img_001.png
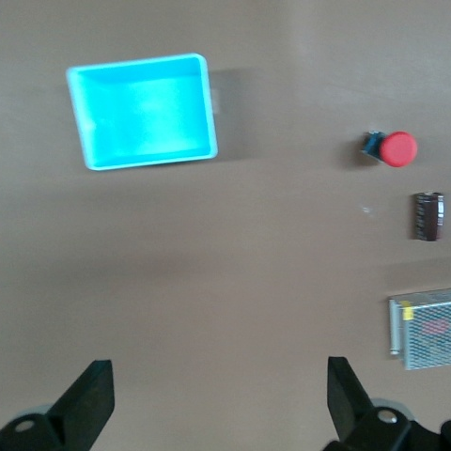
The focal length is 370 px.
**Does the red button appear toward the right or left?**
Right.

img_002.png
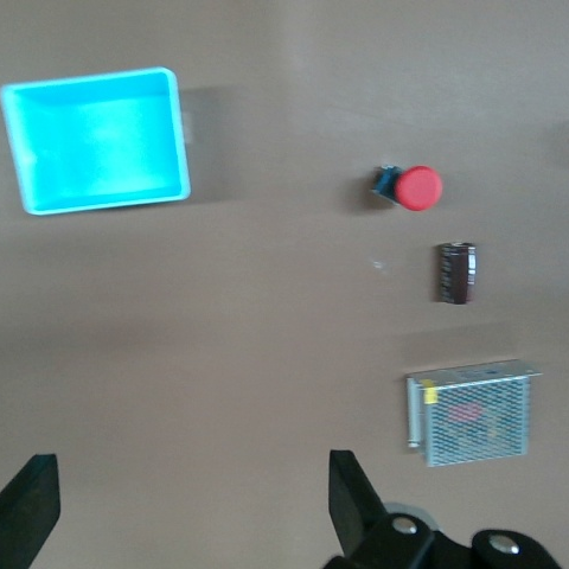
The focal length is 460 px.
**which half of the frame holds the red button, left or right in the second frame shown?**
Right.

